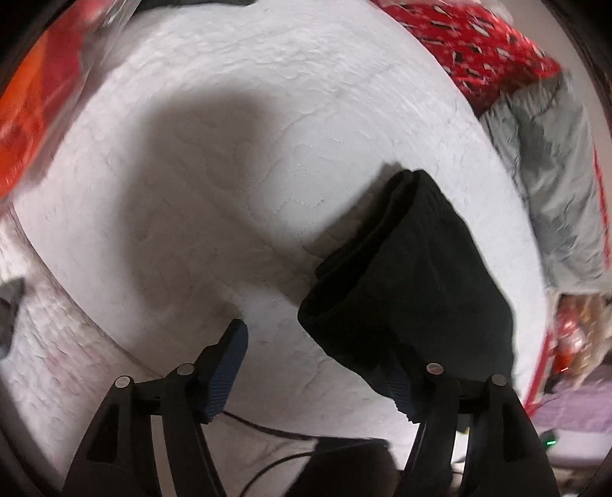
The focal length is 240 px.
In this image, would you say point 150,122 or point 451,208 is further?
point 451,208

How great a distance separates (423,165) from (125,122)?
0.754 feet

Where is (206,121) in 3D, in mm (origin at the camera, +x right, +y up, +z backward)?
(-57, 79, -112)

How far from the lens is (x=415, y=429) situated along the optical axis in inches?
7.17

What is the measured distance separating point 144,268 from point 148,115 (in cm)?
9.0

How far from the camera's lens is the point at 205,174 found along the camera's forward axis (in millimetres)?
112

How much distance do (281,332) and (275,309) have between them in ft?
0.046

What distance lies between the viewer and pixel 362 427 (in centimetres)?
15.3

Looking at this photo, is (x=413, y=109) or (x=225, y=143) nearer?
(x=225, y=143)

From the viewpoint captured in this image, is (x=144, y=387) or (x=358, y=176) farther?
(x=358, y=176)

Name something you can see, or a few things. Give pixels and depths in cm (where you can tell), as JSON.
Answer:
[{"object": "white quilted bed", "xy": [237, 161], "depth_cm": 11.8}, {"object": "orange-red bag", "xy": [34, 103]}, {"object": "cable", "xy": [267, 429]}, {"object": "black pants", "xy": [413, 275]}]

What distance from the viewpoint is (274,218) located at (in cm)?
12.6

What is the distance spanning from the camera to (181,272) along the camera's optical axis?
0.109m

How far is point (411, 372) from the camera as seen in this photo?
0.076 metres

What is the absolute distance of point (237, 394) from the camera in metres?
0.119

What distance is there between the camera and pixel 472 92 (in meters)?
0.276

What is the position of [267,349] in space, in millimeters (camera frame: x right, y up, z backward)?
(-21, -52, -126)

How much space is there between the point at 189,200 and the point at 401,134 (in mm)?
175
